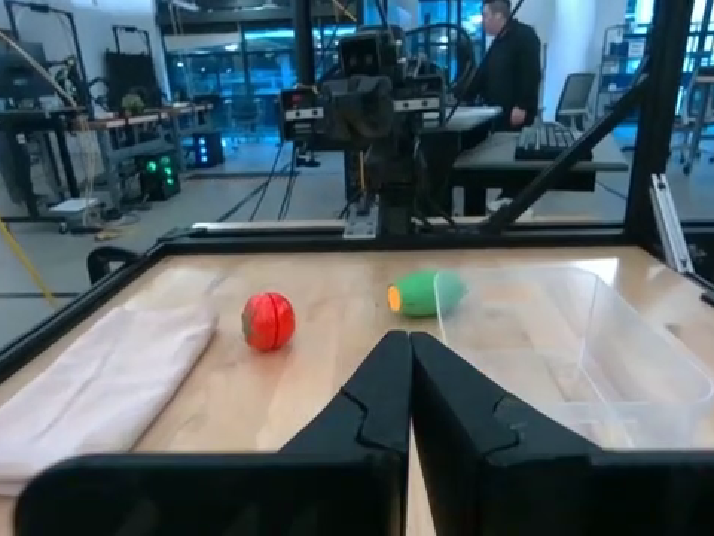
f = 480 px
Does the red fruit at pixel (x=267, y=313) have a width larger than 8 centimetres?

no

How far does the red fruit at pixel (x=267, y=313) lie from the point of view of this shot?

roughly 17.5 inches

